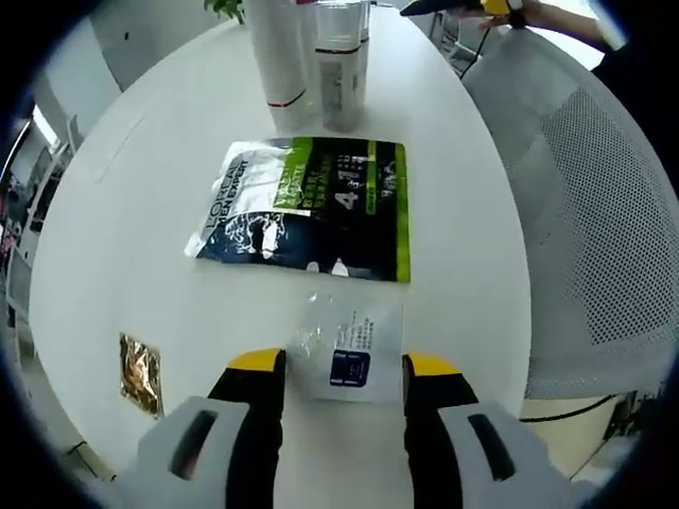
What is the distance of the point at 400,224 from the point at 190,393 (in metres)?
0.20

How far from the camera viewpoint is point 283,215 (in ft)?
0.49

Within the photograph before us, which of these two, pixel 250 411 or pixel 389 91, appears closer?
pixel 250 411

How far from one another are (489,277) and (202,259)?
21.5 cm

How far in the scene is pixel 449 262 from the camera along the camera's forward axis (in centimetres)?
14.6

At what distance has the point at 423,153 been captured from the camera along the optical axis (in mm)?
179

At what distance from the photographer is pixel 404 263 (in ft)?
0.47

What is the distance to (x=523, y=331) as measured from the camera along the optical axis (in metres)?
0.13

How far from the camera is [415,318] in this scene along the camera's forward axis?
13.3 centimetres

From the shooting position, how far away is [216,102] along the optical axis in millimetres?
218

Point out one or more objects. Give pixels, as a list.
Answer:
- white table (127, 224)
- small clear sachet (345, 344)

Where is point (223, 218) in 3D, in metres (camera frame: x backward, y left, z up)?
(-0.149, 0.090, 0.026)

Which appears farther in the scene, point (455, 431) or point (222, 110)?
point (222, 110)

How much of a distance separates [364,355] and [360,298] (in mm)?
36

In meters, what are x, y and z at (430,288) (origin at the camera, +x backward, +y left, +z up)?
(-0.140, -0.057, -0.023)

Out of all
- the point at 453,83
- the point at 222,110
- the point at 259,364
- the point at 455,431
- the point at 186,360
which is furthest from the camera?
the point at 453,83

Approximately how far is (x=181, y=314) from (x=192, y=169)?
14.0 centimetres

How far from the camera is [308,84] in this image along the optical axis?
0.498 feet
